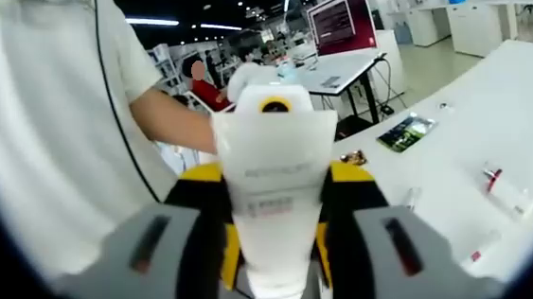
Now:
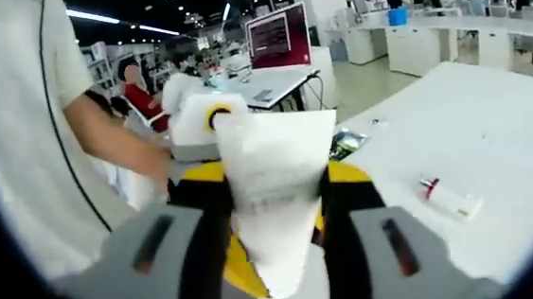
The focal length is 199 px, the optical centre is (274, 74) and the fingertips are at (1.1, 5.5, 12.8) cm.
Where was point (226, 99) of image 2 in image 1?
[283, 90]
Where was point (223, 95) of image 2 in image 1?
[282, 85]
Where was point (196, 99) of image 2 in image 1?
[251, 91]
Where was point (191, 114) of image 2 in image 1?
[246, 107]
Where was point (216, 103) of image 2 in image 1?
[271, 95]
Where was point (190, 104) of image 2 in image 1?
[245, 97]
